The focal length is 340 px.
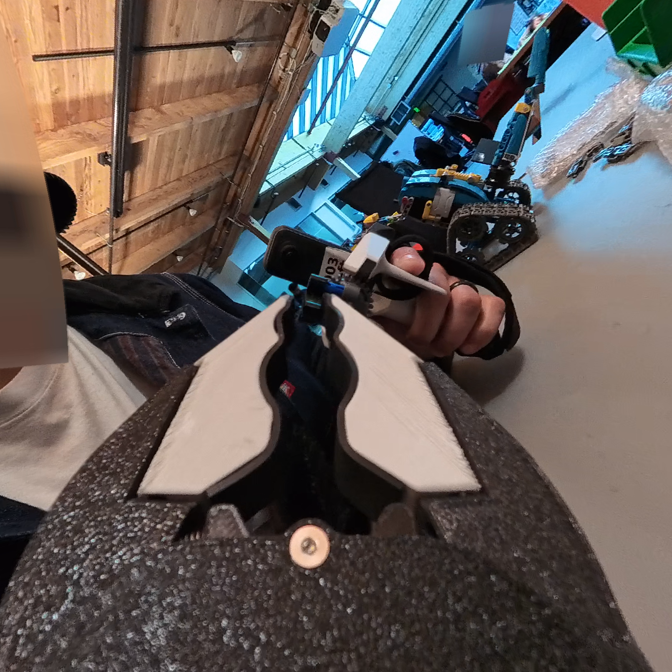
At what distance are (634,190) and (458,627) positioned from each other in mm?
403

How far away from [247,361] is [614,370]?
0.214 meters

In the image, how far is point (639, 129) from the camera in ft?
1.119

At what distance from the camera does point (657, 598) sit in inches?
4.98

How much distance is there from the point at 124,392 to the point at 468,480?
315mm

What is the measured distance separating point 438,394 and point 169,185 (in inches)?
224.10

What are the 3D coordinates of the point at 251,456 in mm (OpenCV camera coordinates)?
(-18, 25, 69)

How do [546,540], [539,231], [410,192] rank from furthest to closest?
[410,192], [539,231], [546,540]

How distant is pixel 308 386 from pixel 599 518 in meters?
0.274

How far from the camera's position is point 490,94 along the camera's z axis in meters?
2.582

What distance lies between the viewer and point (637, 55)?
39.7 centimetres

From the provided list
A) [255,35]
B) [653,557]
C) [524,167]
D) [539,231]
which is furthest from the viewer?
[255,35]

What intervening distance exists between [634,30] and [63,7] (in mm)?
3516

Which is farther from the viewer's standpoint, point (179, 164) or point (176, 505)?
point (179, 164)

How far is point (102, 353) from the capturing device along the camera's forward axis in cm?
30.6

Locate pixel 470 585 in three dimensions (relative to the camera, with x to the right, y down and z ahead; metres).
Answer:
(0.019, 0.035, 0.049)

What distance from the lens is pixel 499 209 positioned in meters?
0.401

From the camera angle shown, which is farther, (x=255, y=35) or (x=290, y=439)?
(x=255, y=35)

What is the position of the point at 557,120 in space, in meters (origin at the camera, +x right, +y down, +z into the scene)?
(0.440, -0.433, 0.706)

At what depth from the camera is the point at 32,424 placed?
254 millimetres

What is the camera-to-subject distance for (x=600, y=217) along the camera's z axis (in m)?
0.330

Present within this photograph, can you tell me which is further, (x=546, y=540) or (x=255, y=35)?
(x=255, y=35)

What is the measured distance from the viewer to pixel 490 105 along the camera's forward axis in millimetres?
2604
